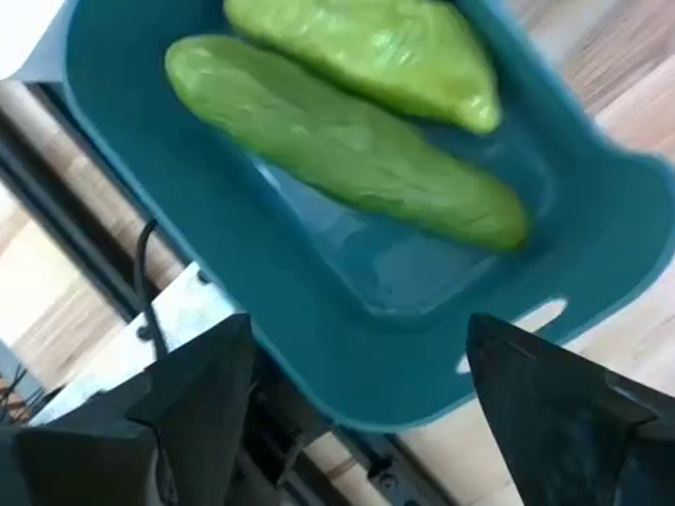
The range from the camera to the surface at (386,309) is 24.1 cm.
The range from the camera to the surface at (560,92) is 16.3 cm.
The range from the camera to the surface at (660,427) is 5.8 cm.
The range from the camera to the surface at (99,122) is 16.7 cm.
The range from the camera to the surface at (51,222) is 24.4 cm.
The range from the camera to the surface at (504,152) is 21.1 cm.
